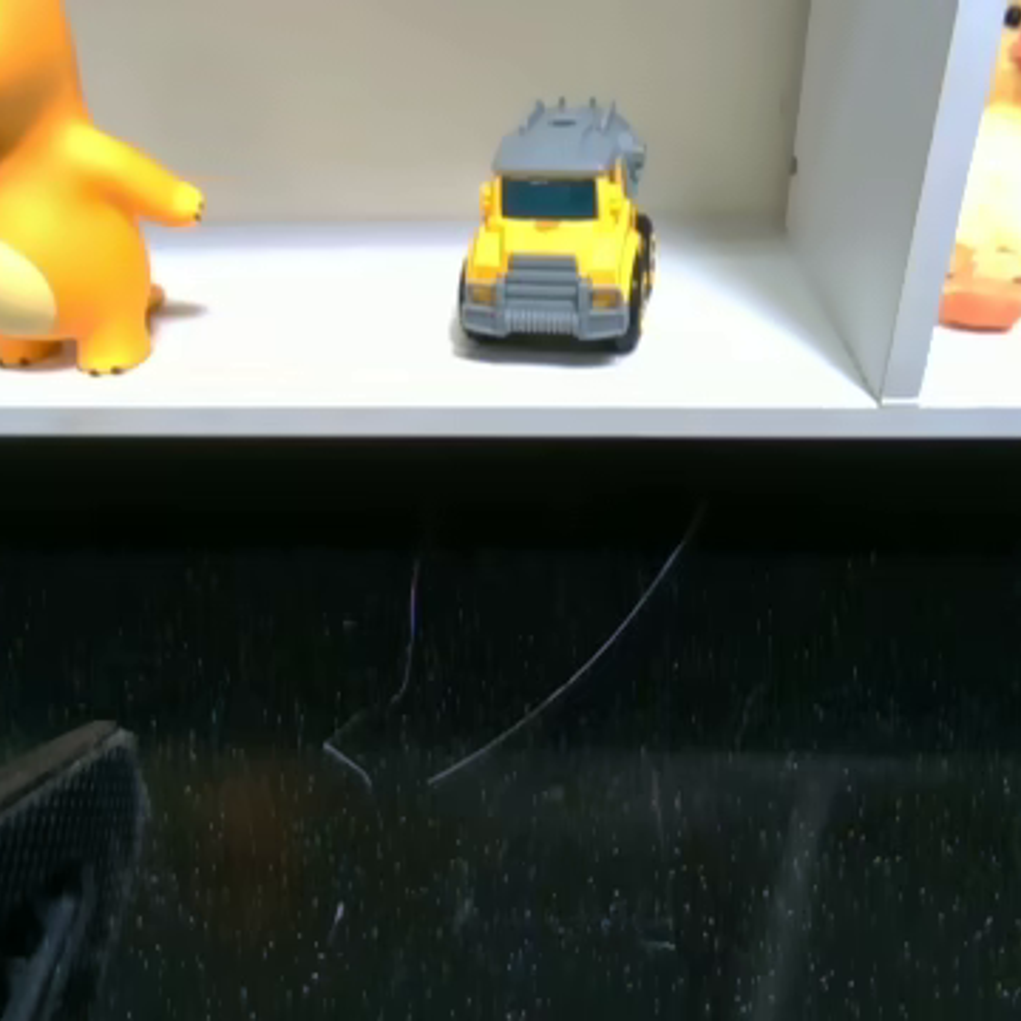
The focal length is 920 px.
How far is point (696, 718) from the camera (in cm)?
31.3
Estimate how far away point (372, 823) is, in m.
0.280
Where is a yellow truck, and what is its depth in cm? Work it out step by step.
Location: (557, 279)
Edge pixels: (552, 336), (570, 107)
Size in the image = √((570 − 552)² + (336 − 107)²) = 230 px
Actual size ≈ 7.8 cm
Depth = focal length × actual size ÷ size in the image = 920 × 7.8 ÷ 230 = 31.2 cm
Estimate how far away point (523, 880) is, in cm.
26.3
